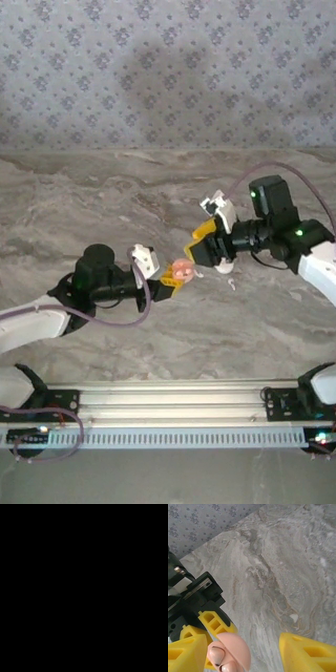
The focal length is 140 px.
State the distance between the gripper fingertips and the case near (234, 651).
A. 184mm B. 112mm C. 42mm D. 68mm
C. 42mm
